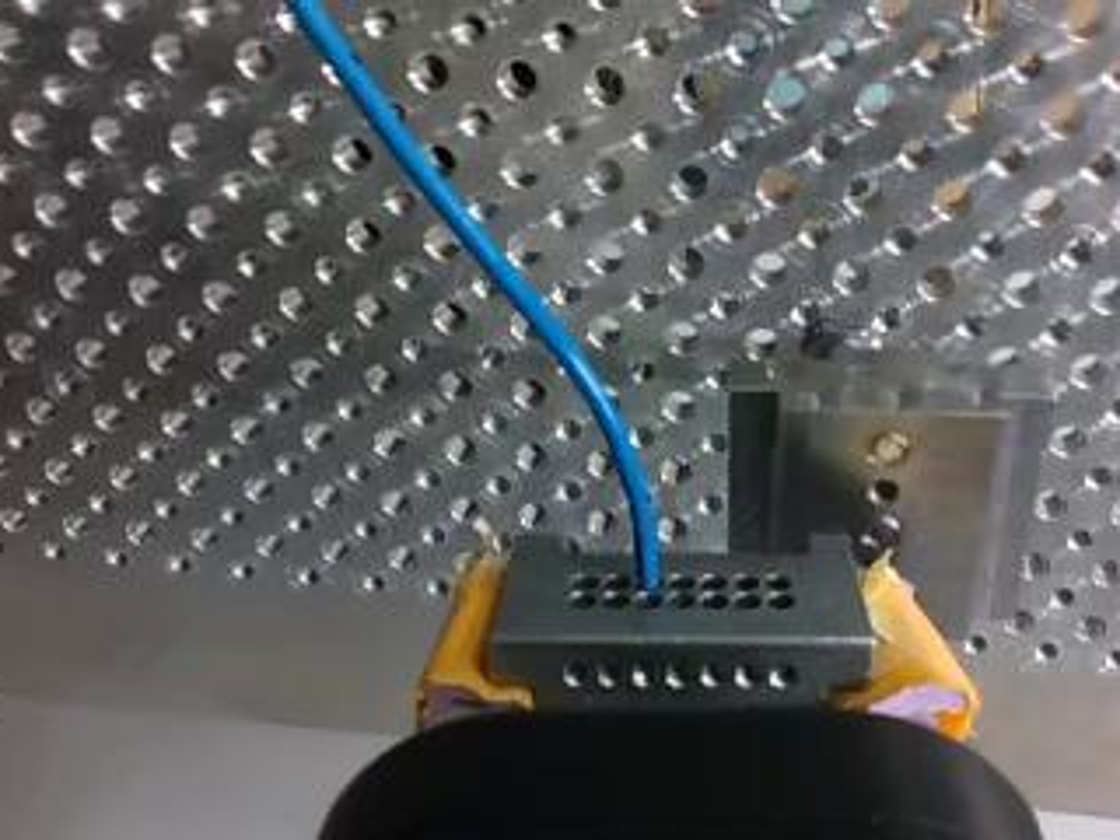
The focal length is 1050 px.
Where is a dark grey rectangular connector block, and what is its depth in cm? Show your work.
Position in the image: (750, 635)
Opposite edges: (498, 621), (866, 621)
Size in pixels = 866 - 498 = 368 px
Actual size ≈ 4.2 cm
Distance = focal length × actual size / size in pixels = 1050 × 4.2 / 368 = 12.0 cm
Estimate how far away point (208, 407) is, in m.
0.330
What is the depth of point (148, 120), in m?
0.282
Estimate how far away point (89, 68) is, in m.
0.277
